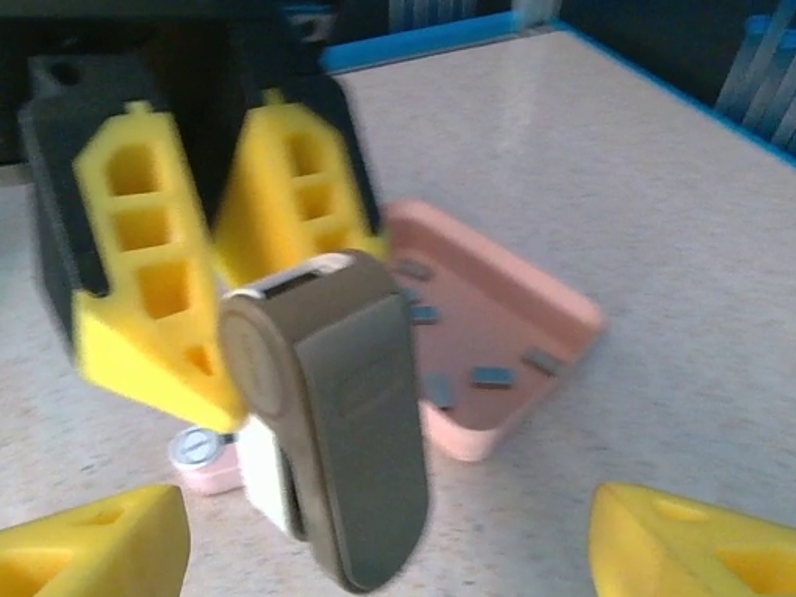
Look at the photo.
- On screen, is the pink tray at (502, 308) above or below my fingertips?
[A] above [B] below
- A
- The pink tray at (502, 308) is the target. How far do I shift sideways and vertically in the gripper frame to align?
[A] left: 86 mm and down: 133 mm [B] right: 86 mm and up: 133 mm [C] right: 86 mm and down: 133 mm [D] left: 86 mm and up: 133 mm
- C
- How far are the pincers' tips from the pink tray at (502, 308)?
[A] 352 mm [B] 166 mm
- A
